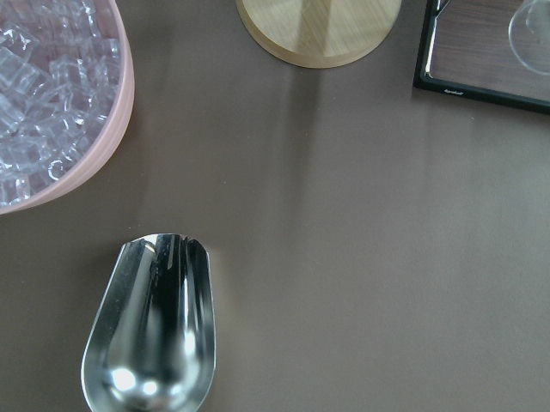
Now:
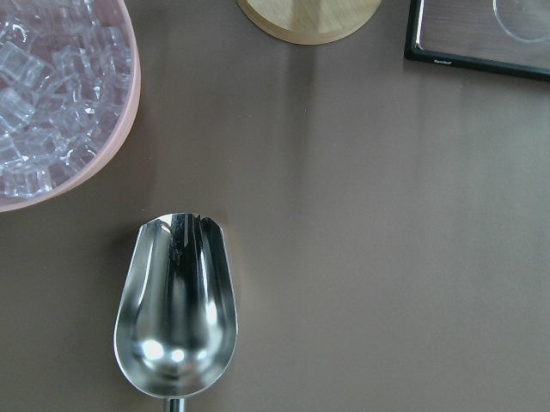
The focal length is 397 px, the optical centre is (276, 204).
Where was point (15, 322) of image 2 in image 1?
out of view
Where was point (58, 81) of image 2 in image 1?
[52, 91]
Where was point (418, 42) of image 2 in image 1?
[428, 71]
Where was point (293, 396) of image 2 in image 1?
out of view
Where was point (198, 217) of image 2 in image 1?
[185, 239]
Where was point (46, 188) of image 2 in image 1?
[25, 197]
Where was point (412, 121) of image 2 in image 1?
[419, 152]
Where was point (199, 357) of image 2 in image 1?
[173, 391]
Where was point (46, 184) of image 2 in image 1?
[26, 194]
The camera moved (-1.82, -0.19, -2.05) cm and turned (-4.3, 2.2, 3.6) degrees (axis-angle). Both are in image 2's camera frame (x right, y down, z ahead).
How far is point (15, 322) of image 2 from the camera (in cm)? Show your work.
In image 1: out of view, so can't triangulate
Depth by eye ~ 34.4 cm
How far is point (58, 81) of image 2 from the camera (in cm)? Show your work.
In image 1: (52, 91)
Lens distortion: small
With the camera's turn undone = (52, 91) rotated by (4.3, -2.2, -3.6) degrees = (18, 71)
Disparity in x = 18 - 58 = -40 px
Pixels from centre = 18 - 276 = -258 px
Depth = (focal length * move right - pixels from centre * move ahead) / disparity = (397 * (-1.82) - (-258) * (-2.05)) / (-40) = (-722.54 - 528.9) / (-40) = -1251.44 / (-40) = 31.3 cm
